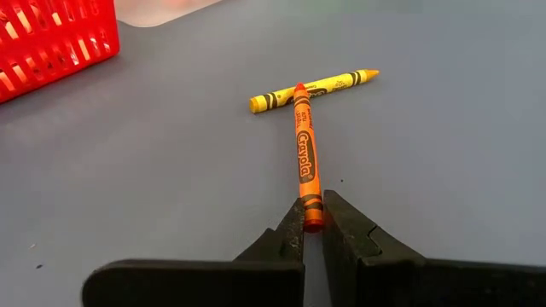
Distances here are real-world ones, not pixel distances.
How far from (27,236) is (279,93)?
0.428 ft

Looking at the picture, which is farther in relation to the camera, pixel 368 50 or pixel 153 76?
pixel 368 50

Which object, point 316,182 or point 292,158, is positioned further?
point 292,158

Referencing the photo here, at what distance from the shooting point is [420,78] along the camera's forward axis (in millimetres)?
191

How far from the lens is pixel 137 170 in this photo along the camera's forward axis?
12.8 centimetres

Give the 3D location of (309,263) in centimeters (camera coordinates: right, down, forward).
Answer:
(1.3, 4.0, 10.3)

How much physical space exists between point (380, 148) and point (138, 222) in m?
0.120

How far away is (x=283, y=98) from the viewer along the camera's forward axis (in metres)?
0.160

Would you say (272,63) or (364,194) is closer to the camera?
(364,194)

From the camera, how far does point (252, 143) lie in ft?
0.468

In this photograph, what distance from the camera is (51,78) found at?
6.40 inches

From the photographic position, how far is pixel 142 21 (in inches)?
8.71

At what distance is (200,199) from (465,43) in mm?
251

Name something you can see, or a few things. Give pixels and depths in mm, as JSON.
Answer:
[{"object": "orange crayon", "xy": [304, 162], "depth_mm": 110}, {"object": "yellow crayon", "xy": [315, 90], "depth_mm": 166}]

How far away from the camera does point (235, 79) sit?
180 millimetres

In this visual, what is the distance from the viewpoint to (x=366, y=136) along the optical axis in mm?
150

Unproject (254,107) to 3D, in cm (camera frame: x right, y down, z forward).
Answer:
(-1.2, -2.7, 15.4)

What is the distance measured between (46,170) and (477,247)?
0.623 feet
